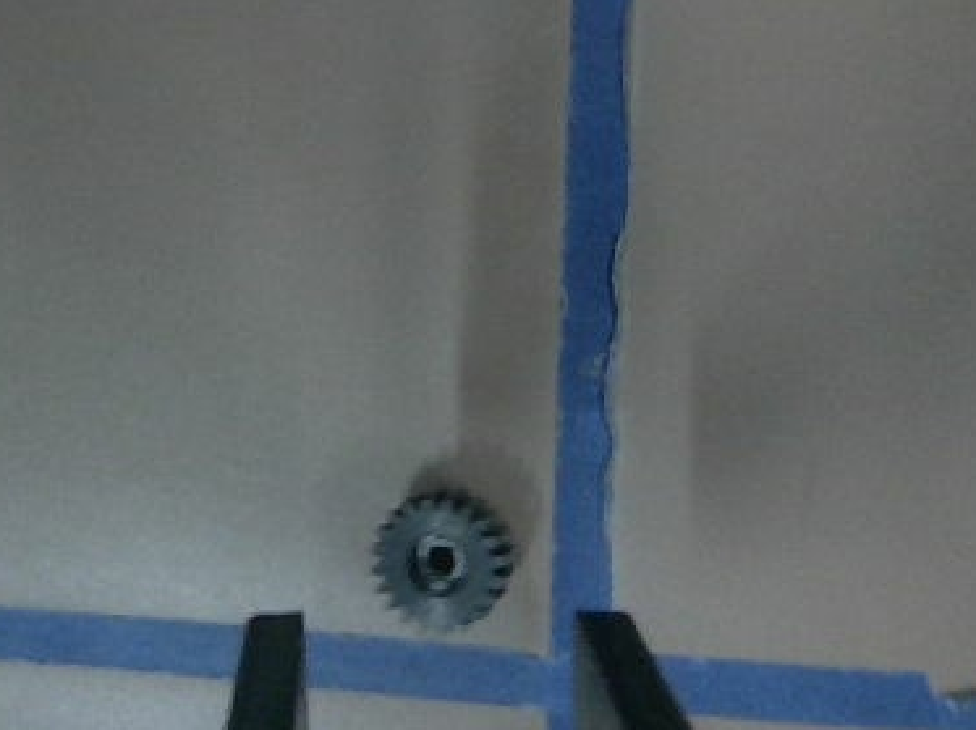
Question: What's the straight-line gap from fingertip to the gear in centimeters? Roughly is fine.
Answer: 4 cm

